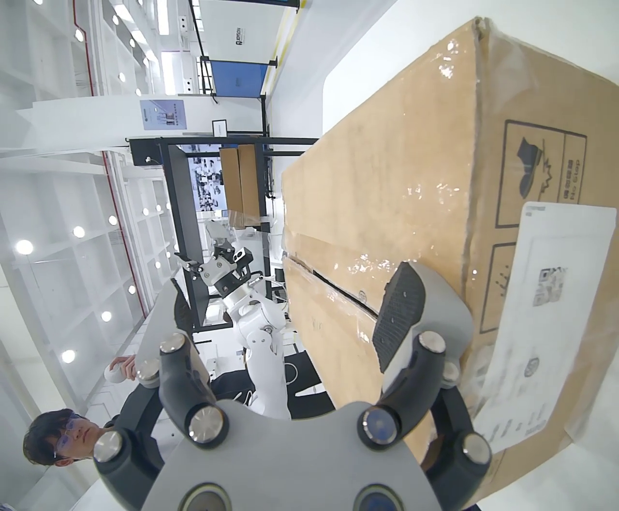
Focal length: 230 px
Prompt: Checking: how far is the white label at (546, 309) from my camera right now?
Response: Depth: 9.8 centimeters.

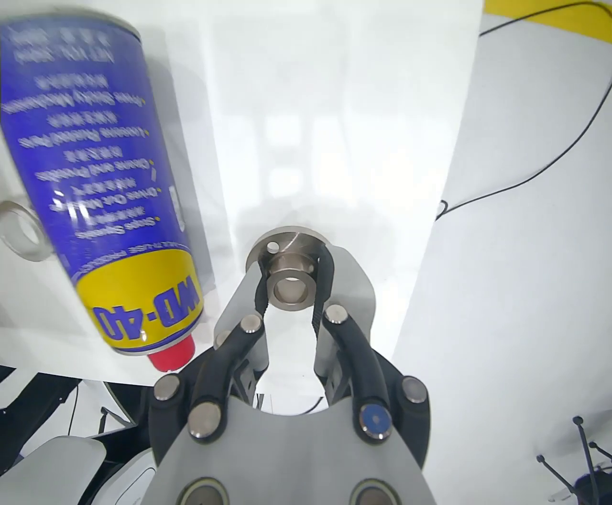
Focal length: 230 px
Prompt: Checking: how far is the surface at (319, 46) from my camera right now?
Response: Depth: 11.5 centimeters.

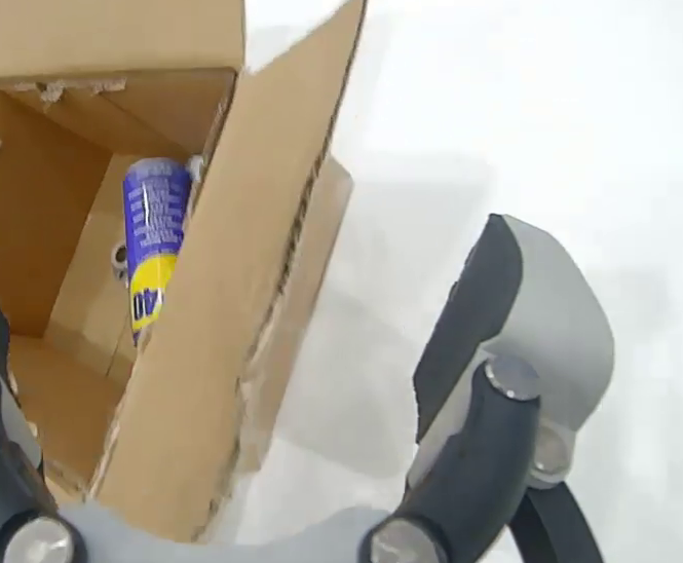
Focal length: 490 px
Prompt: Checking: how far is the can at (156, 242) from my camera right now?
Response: Depth: 38.6 centimeters.

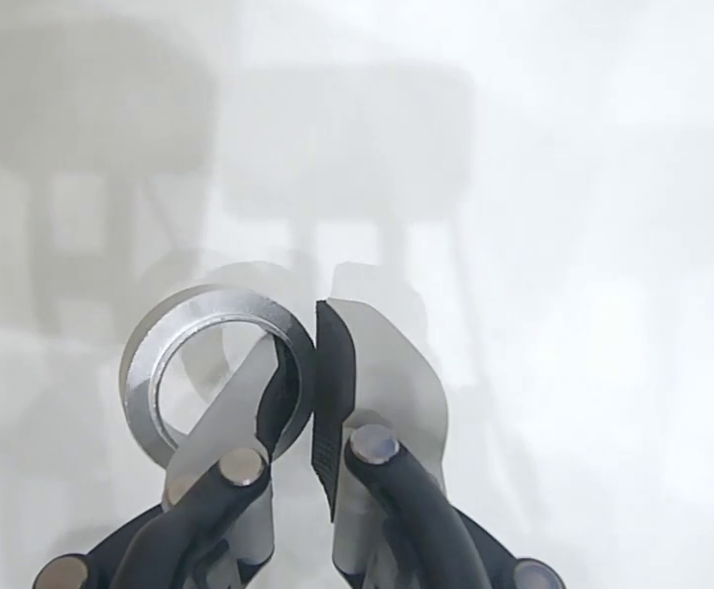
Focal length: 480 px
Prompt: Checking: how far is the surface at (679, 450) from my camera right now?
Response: Depth: 14.9 centimeters.

